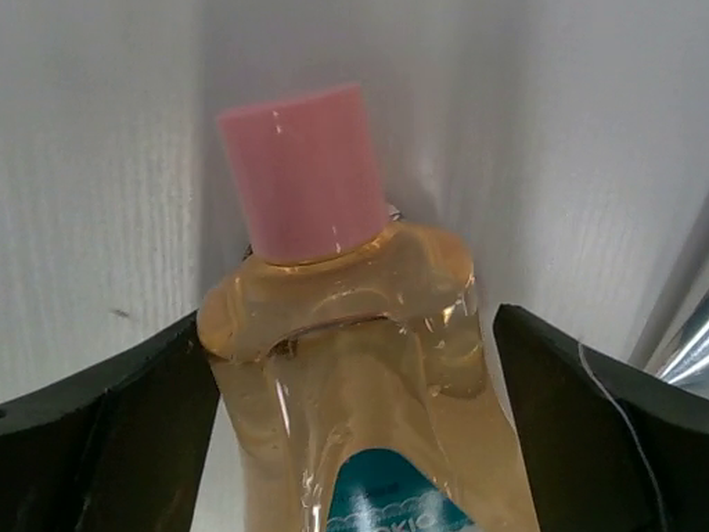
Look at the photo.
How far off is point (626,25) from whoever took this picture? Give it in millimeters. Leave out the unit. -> 132
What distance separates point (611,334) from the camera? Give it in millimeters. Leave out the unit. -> 163
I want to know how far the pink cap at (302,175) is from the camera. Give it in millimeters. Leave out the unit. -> 107
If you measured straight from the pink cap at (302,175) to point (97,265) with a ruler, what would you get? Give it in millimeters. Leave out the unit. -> 75
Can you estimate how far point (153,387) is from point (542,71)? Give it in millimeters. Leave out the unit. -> 117
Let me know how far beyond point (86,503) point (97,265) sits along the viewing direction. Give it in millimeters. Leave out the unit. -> 71
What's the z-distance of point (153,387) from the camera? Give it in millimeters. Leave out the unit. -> 100
